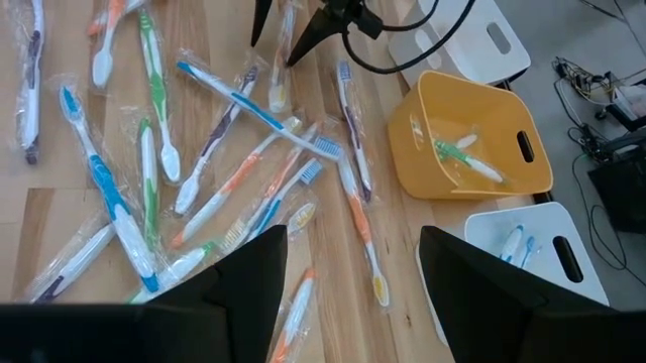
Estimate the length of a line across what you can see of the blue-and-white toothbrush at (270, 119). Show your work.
True size ≈ 17.0 cm
Edge pixels: (182, 61), (328, 158)
Size in the image = √((328 − 182)² + (158 − 61)²) = 175 px
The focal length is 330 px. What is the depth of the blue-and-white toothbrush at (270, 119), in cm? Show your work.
Depth = focal length × true size ÷ size in the image = 330 × 17.0 ÷ 175 = 32.1 cm
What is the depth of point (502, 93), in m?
0.438
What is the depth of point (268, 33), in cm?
39.6
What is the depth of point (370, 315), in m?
0.325
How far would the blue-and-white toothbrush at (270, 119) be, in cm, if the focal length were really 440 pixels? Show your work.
Depth = focal length × true size ÷ size in the image = 440 × 17.0 ÷ 175 = 42.7 cm
